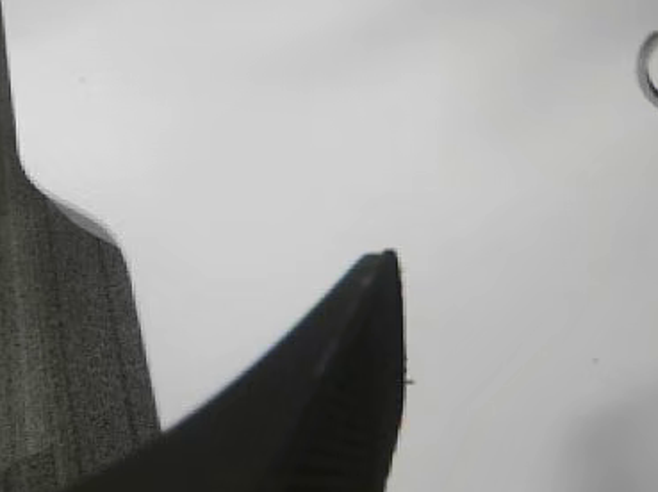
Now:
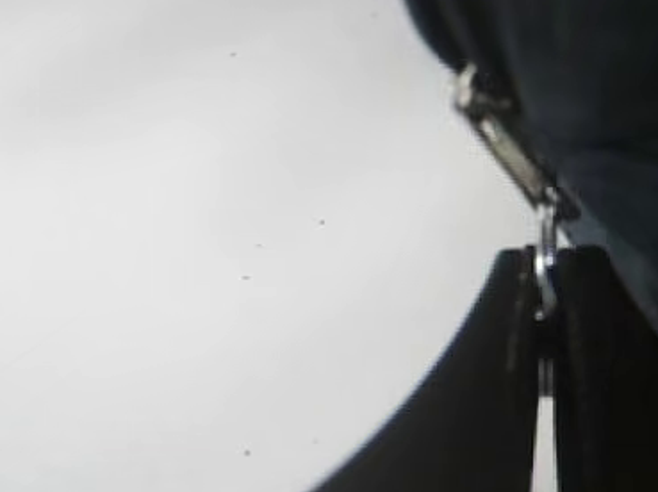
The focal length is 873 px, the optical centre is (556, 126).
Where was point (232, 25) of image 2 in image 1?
[471, 0]
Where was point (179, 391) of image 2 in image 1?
[449, 227]
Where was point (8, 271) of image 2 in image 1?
[320, 153]
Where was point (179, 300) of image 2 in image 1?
[445, 172]
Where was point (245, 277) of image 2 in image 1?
[491, 158]
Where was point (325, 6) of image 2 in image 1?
out of view
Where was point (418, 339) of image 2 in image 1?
[622, 198]
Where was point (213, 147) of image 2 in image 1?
[462, 77]
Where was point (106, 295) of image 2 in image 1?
[391, 168]
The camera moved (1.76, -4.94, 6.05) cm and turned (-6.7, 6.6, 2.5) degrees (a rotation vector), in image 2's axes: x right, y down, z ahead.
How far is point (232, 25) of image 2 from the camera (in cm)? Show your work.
Same point in image 1: (471, 0)
Lens distortion: small
With the camera's turn undone = (471, 0) rotated by (6.7, -6.6, -2.5) degrees = (356, -104)
Shift in y = -104 - 25 = -129 px
Pixels from centre = -104 - 126 = -230 px
Depth = (focal length · move down - pixels from centre · move ahead) / shift = (873 · (-4.94) - (-230) · 6.05) / (-129) = (-4312.62 - (-1391.5)) / (-129) = -2921.12 / (-129) = 22.6 cm
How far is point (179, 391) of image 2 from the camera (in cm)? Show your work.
Same point in image 1: (449, 227)
Lens distortion: small
With the camera's turn undone = (449, 227) rotated by (6.7, -6.6, -2.5) degrees = (348, 132)
Shift in y = 132 - 391 = -259 px
Pixels from centre = 132 - 126 = 6 px
Depth = (focal length · move down - pixels from centre · move ahead) / shift = (873 · (-4.94) - 6 · 6.05) / (-259) = (-4312.62 - 36.3) / (-259) = -4348.92 / (-259) = 16.8 cm
